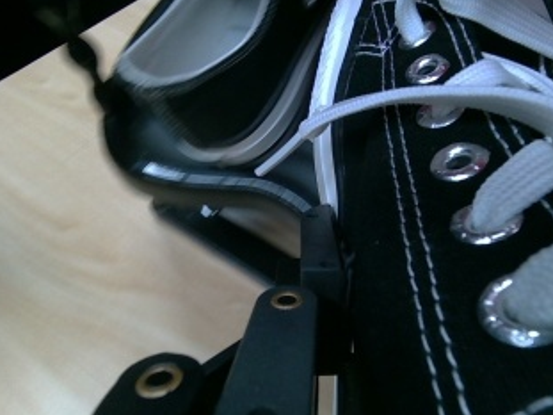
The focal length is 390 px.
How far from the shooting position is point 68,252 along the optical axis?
0.317 m

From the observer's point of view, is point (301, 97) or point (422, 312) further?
point (301, 97)

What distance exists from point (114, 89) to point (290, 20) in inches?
4.75

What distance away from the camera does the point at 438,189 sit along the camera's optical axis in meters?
0.076

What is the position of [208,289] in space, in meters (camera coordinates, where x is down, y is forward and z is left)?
(0.060, 0.289, 0.049)

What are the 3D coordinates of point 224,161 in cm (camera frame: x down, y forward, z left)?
(-2.3, 19.9, 2.5)

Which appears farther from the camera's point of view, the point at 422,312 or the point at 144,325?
the point at 144,325

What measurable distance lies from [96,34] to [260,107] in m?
0.395

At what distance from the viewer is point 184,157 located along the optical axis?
221 millimetres

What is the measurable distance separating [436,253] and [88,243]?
30.8 centimetres

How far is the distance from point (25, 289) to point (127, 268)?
0.073m

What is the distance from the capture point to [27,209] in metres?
0.344

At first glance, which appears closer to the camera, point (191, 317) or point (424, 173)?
point (424, 173)

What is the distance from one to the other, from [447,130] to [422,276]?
0.116 feet

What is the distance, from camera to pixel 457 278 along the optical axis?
0.210ft

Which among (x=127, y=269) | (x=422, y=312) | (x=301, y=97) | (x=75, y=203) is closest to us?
(x=422, y=312)

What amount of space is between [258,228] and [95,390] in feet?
0.495

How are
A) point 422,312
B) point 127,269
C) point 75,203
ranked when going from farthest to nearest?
point 75,203
point 127,269
point 422,312

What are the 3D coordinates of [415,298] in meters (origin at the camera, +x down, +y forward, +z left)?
(0.016, 0.066, -0.024)

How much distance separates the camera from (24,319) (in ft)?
0.949

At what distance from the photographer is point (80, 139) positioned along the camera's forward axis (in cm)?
38.5

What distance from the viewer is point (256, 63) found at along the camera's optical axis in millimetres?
153

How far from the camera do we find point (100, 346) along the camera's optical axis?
27.4cm
